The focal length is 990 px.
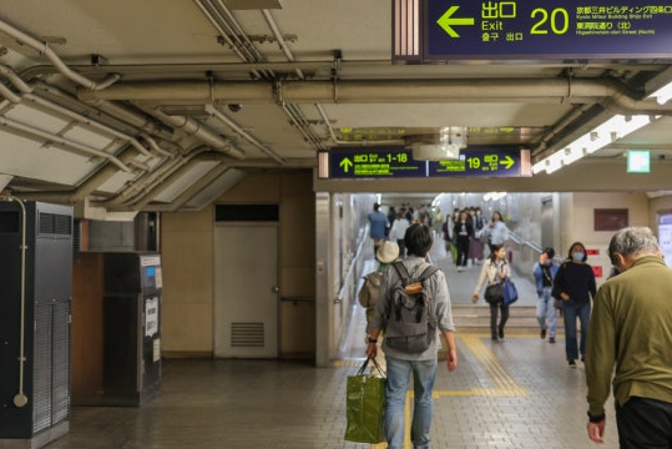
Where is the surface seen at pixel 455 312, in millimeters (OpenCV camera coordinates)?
(2272, 1668, 19264)

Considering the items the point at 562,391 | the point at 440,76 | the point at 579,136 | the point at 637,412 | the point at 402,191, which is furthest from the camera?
the point at 402,191

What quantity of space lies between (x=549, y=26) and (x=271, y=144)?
752 centimetres

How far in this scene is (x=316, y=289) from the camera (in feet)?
46.8

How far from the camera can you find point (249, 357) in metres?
15.2

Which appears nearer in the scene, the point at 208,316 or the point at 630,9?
the point at 630,9

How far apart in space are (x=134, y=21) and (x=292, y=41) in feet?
3.55

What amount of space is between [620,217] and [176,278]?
29.6 ft

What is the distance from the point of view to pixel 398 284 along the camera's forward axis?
7.15 metres

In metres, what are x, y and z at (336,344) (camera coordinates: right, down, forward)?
(-0.01, 1.78, 14.92)

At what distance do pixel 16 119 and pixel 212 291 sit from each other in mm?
8401

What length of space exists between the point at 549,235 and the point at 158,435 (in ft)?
48.8

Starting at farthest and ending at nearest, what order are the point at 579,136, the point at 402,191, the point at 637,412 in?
the point at 402,191 > the point at 579,136 > the point at 637,412

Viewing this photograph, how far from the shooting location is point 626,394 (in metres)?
4.37

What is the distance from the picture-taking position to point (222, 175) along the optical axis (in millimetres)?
14091

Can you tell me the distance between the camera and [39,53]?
602cm

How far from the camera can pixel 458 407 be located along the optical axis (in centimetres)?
1024

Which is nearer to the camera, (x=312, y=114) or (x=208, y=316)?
(x=312, y=114)

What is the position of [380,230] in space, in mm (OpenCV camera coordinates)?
(1048, 125, 23572)

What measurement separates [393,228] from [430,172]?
19.2 meters

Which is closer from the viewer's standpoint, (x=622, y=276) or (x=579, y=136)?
(x=622, y=276)

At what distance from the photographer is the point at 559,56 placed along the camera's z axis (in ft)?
14.9

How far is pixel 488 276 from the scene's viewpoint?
1642 centimetres
